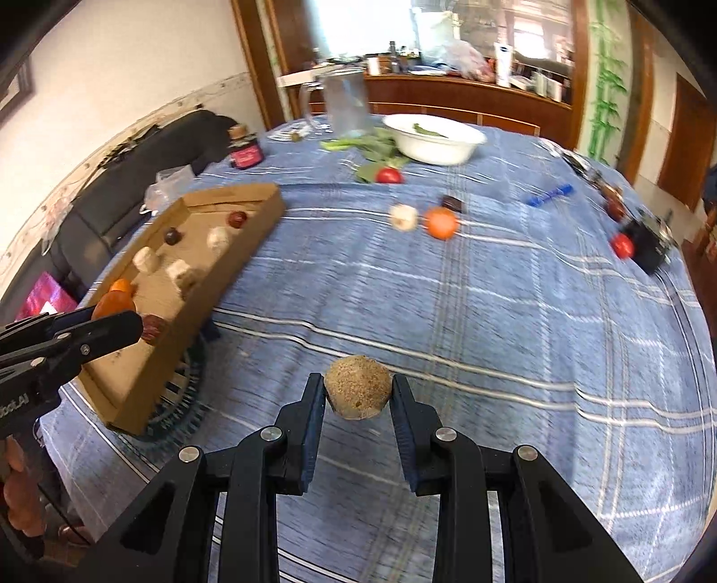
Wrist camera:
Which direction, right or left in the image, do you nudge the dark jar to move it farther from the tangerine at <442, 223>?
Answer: left
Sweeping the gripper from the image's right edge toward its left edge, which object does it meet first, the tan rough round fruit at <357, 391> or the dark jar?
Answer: the tan rough round fruit
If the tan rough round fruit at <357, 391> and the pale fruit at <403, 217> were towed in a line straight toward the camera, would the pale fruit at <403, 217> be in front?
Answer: no
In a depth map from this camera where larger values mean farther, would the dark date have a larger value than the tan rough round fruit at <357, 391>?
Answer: yes
